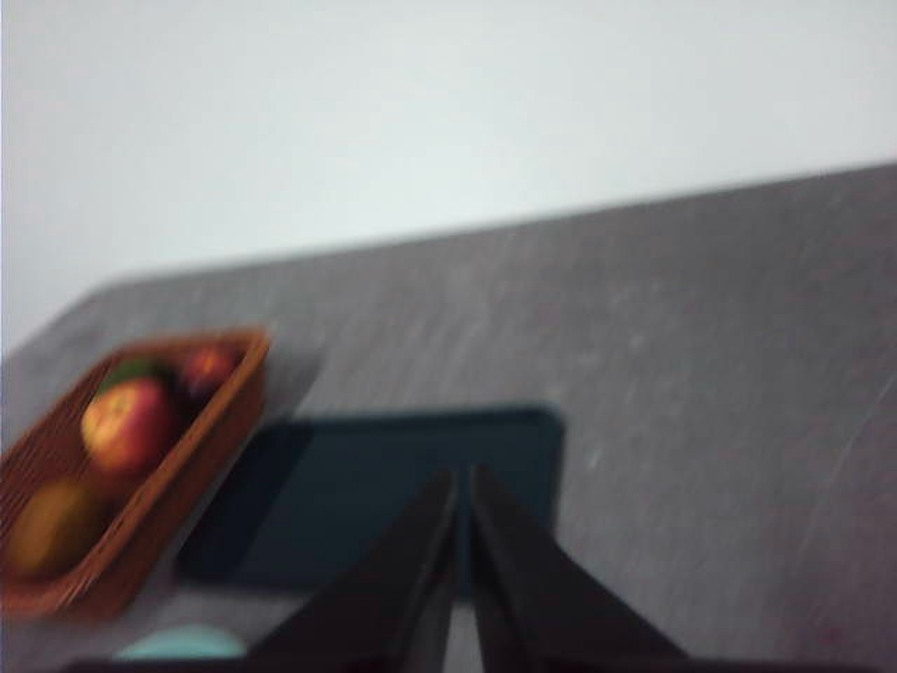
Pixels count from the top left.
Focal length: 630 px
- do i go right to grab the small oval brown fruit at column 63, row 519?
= no
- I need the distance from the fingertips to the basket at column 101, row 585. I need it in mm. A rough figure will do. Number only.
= 383
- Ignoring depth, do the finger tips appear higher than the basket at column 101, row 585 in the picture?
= yes
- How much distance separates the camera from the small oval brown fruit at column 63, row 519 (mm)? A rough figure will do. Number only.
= 455
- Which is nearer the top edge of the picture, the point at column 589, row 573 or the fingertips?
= the fingertips
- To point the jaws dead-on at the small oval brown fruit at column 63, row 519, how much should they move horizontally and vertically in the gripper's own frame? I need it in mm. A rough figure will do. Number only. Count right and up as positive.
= [-284, -216]
